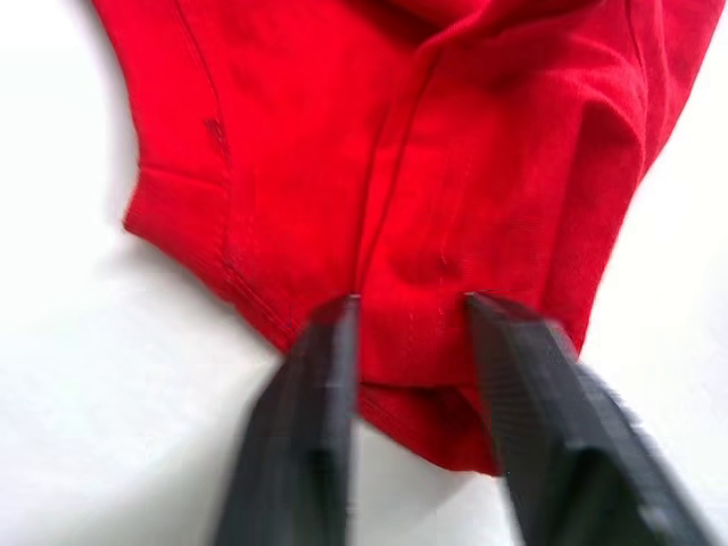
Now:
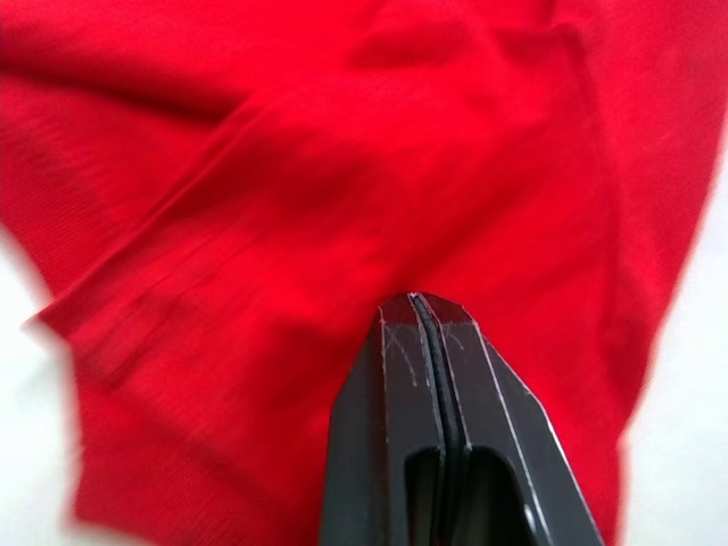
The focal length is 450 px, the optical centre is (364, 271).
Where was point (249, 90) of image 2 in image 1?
out of view
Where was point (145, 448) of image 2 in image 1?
[205, 176]
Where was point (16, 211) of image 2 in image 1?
out of view
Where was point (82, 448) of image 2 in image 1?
[147, 163]
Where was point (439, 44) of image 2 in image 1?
out of view
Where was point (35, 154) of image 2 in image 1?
out of view
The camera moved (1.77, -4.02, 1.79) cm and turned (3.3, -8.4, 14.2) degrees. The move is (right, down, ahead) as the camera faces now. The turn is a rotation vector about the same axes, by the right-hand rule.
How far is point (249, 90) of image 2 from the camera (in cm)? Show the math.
In image 1: out of view, so can't triangulate
Depth ≈ 9.2 cm
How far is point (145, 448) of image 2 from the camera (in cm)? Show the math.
In image 1: (205, 176)
Lens distortion: small
Corrected for the turn = (205, 176) rotated by (-3.3, 8.4, -14.2) degrees = (262, 238)
Parallax in y = 238 − 448 = -210 px
Pixels from centre = 238 − 271 = -33 px
Depth = (focal length × move down − pixels from centre × move ahead) / parallax = (450 × (-4.02) − (-33) × 1.79) / (-210) = (-1809 − (-59.07)) / (-210) = -1749.93 / (-210) = 8.3 cm
